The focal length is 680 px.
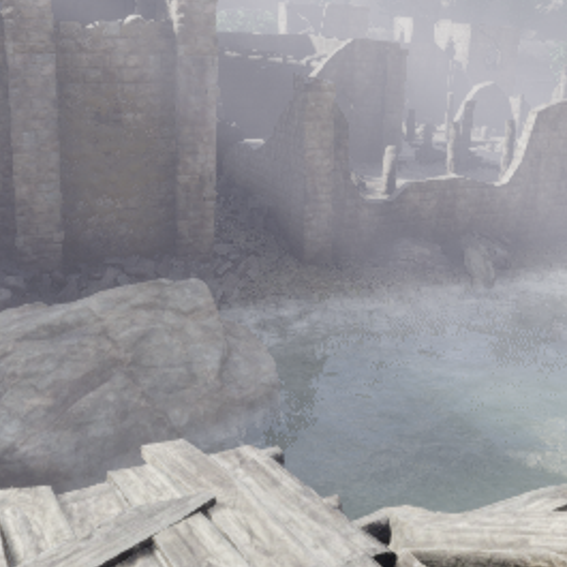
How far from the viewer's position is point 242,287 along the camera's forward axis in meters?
25.3

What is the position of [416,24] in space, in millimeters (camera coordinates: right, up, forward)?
(15010, 29226, 73226)

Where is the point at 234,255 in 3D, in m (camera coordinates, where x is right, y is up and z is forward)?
(-1.73, 1.15, 26.18)

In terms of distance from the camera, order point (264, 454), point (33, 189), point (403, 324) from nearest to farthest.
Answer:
point (264, 454)
point (33, 189)
point (403, 324)

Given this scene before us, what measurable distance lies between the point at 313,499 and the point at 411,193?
23423mm

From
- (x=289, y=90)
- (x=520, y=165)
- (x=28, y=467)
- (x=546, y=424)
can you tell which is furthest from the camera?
(x=289, y=90)

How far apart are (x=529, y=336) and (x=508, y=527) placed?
21259 millimetres

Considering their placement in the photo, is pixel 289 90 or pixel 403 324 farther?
pixel 289 90

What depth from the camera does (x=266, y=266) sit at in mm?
26892

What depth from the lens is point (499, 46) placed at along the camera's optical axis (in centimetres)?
6179

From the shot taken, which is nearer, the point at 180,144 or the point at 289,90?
the point at 180,144

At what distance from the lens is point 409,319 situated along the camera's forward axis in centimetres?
2485

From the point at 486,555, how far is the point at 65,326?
43.9ft

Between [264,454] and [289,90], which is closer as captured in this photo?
[264,454]

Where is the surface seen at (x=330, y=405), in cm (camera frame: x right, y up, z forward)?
(142, -335, 1976)

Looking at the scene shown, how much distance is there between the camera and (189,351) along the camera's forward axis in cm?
1781

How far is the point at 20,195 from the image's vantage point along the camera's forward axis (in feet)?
73.1

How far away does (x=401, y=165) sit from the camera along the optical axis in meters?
36.7

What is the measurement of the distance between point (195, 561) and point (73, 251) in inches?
774

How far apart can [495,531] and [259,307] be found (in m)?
19.9

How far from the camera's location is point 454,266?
28948 mm

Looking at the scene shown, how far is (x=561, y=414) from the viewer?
19745mm

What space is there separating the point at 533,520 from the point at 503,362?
19.1 metres
